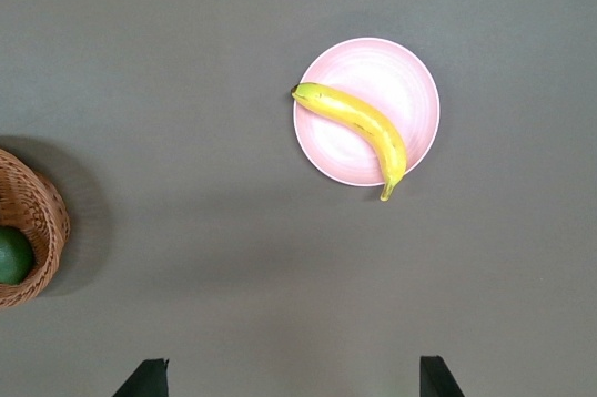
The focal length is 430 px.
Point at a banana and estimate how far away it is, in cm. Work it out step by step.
Position in the image: (331, 102)
Endpoints: (319, 83), (401, 178)
Apparent size = √((401 − 319)² + (178 − 83)²) = 125 px
Real size ≈ 16.5 cm
Distance from the camera = focal length × real size / apparent size = 430 × 16.5 / 125 = 56.8 cm
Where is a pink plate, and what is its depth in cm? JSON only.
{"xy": [375, 69], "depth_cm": 58.0}
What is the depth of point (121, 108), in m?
0.608
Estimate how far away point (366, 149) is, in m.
0.600
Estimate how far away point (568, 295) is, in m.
0.650
